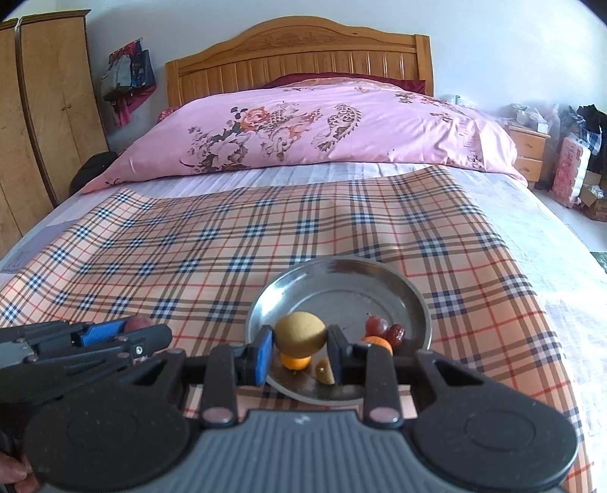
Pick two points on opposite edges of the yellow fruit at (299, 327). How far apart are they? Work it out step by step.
Real size: about 2.3 cm
Endpoints: (297, 311), (303, 358)
Apparent size = sqrt((303 - 297)^2 + (358 - 311)^2) = 47 px
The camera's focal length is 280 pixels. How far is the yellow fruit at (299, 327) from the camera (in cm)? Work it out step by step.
Depth = focal length * real size / apparent size = 280 * 2.3 / 47 = 13.7 cm
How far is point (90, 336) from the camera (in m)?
0.15
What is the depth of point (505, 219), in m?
0.52
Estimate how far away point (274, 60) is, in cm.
158.4
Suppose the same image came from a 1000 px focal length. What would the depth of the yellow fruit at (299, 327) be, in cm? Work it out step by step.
Depth = focal length * real size / apparent size = 1000 * 2.3 / 47 = 48.9 cm
